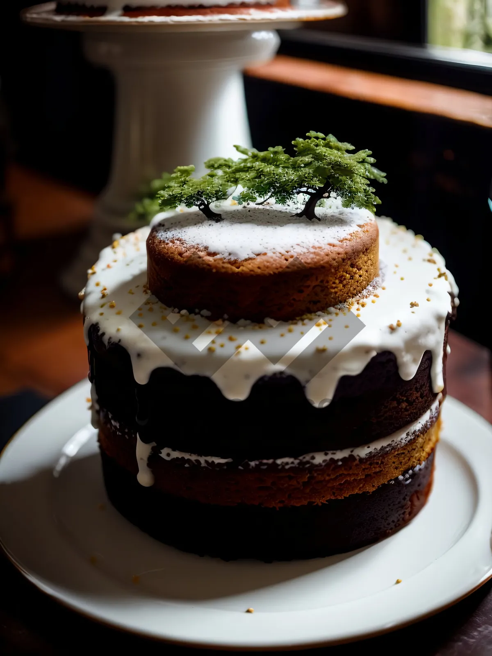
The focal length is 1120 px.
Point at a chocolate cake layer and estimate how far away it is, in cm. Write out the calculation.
Pixel: (262, 409)
Edges: (99, 402), (424, 412)
Span in pixels = √((424 - 99)² + (412 - 402)²) = 325 px
Real span ≈ 15.6 cm
Depth = focal length · real span / span in pixels = 1120 · 15.6 / 325 = 53.8 cm
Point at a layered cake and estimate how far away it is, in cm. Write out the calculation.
Pixel: (269, 359)
Edges: (249, 556), (298, 139)
Span in pixels = √((298 - 249)² + (556 - 139)²) = 420 px
Real span ≈ 20.8 cm
Depth = focal length · real span / span in pixels = 1120 · 20.8 / 420 = 55.5 cm
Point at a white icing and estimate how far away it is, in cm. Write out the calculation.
Pixel: (290, 349)
Edges: (85, 325), (445, 320)
Span in pixels = √((445 - 85)² + (325 - 320)²) = 360 px
Real span ≈ 17.5 cm
Depth = focal length · real span / span in pixels = 1120 · 17.5 / 360 = 54.4 cm
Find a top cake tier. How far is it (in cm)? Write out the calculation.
Pixel: (261, 258)
Edges: (149, 264), (377, 254)
Span in pixels = √((377 - 149)² + (264 - 254)²) = 228 px
Real span ≈ 11.2 cm
Depth = focal length · real span / span in pixels = 1120 · 11.2 / 228 = 55.0 cm
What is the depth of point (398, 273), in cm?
59.6
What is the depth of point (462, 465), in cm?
62.7
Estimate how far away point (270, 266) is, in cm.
53.7
